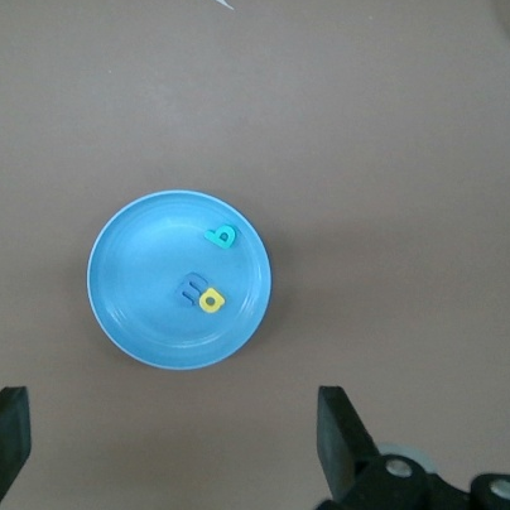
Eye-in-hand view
Query: What left-right shift would put the TCP in line with the blue plate @ <174, 245> in mm? Return JSON. Positive means right.
Result: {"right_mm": -25}
Query: What is the distance between the camera and the blue plate @ <174, 245> in mm? Return JSON.
Result: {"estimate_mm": 542}
